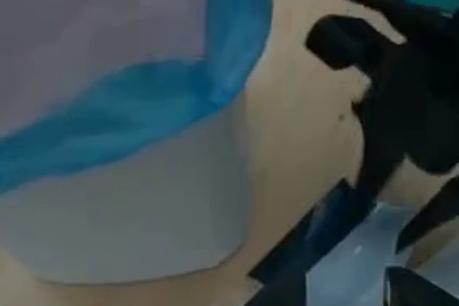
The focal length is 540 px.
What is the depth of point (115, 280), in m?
0.31
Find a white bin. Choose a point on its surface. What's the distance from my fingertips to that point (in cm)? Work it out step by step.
Where the fingertips would meet: at (351, 294), depth ≈ 11.0 cm
White bin: at (142, 219), depth ≈ 25.6 cm
Ahead = object depth − fingertip depth = 25.6 − 11.0 = 14.6 cm
Right of the fingertips ≈ -8.7 cm
Down from the fingertips ≈ -1.0 cm
Straight-line distance = √(ahead² + right² + down²) = √(14.6² + (-8.7)² + (-1.0)²) = 17.0 cm
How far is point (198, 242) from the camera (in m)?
0.29
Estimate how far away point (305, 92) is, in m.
0.40
